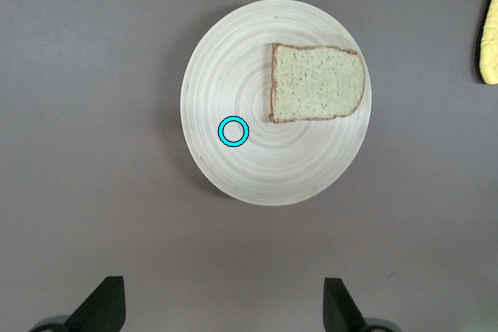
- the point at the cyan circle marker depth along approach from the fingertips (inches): 14.5
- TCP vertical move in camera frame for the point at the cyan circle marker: up
